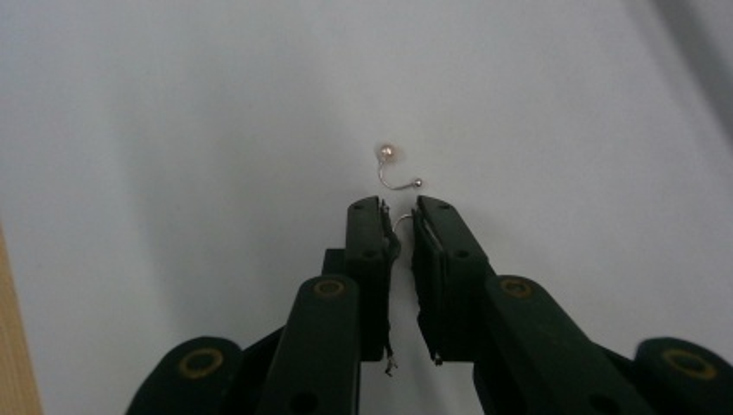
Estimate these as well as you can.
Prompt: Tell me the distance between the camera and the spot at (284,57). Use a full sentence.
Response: The spot at (284,57) lies at roughly 12.5 centimeters from the camera.

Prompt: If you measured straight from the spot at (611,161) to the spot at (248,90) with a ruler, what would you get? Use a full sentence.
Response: The segment joining the spot at (611,161) and the spot at (248,90) has a length of 11.7 centimeters.

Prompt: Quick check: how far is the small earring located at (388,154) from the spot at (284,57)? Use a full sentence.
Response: The vector from the small earring located at (388,154) to the spot at (284,57) has a length of 4.9 centimeters.

